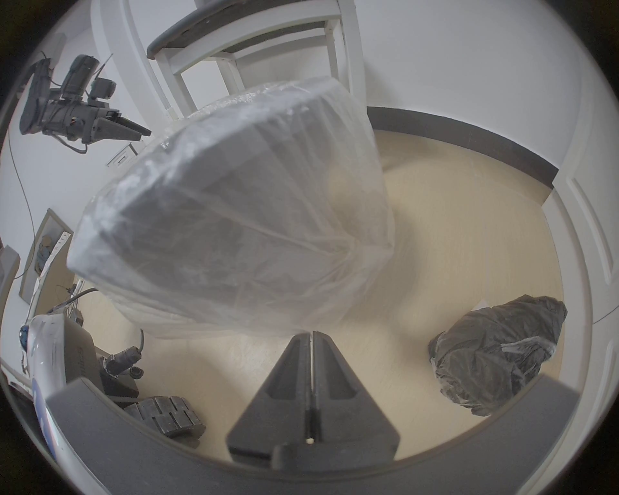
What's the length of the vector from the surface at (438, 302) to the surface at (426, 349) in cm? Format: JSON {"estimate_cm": 7.1}
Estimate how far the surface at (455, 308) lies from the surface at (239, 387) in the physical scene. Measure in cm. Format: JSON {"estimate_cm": 34.1}
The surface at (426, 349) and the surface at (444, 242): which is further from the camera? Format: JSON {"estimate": "surface at (444, 242)"}
